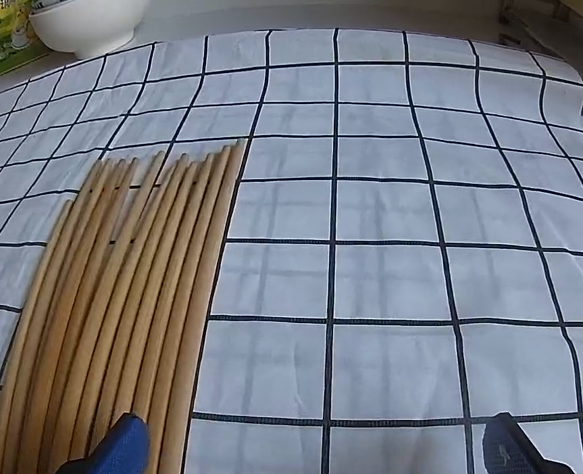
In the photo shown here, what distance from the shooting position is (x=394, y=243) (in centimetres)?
17.2

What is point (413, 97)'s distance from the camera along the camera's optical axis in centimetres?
25.4

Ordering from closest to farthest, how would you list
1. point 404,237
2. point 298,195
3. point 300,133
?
point 404,237, point 298,195, point 300,133

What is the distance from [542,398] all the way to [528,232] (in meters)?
0.081

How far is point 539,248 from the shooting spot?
0.538ft

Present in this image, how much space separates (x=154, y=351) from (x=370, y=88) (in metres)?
0.209

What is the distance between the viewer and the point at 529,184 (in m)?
0.193

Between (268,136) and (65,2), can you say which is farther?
(65,2)

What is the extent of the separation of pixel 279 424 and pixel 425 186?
0.131m

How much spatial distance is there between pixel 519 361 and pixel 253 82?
0.236 meters

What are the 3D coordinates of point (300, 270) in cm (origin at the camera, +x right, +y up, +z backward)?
(0.4, -1.4, -16.6)

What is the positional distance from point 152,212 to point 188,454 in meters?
0.114

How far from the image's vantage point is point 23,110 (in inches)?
11.81

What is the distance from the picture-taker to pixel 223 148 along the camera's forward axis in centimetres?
22.1

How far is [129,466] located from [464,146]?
218 mm

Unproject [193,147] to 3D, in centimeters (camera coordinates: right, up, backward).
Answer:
(-5.6, 5.2, -23.1)

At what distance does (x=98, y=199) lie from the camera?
8.06 inches

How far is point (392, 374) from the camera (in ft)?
0.436

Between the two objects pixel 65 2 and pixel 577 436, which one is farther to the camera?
pixel 65 2

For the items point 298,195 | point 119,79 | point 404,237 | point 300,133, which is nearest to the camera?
point 404,237

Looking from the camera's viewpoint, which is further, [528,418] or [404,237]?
[404,237]

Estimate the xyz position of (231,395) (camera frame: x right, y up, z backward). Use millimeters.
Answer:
(-21, -53, -133)

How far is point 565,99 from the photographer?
23.2cm
